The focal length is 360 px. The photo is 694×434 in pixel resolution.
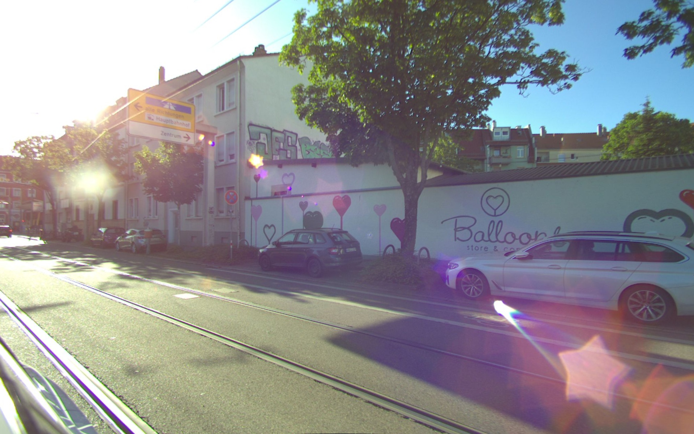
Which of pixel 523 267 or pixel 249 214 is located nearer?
pixel 523 267

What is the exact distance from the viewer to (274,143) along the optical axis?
2167cm

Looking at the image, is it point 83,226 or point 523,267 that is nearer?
point 523,267

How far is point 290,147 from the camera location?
22728 mm

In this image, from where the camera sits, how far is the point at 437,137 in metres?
9.75

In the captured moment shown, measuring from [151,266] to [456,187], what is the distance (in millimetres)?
11985

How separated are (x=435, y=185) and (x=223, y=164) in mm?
13359

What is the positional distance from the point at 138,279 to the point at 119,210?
1070 inches

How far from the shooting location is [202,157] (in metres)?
18.8

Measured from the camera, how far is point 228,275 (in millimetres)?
11693

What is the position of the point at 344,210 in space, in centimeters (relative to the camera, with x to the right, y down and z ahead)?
(12, -23, 1522)

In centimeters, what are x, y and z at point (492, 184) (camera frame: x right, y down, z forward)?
(470, -95, 1122)

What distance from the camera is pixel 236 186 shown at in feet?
67.5

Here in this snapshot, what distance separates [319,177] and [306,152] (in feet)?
24.5

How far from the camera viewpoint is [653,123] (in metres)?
37.3

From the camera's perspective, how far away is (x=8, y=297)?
24.8 ft

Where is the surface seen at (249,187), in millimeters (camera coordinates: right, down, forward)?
(-5185, -1526, 20274)

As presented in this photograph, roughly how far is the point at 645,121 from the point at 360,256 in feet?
138

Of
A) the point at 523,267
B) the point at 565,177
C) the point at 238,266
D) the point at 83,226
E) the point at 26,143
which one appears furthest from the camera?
the point at 83,226

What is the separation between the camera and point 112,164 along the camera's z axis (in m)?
28.0

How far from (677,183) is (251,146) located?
58.9 feet

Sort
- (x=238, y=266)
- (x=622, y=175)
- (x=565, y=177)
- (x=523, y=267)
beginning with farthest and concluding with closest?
(x=238, y=266)
(x=565, y=177)
(x=622, y=175)
(x=523, y=267)

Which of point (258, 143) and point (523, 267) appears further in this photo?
point (258, 143)
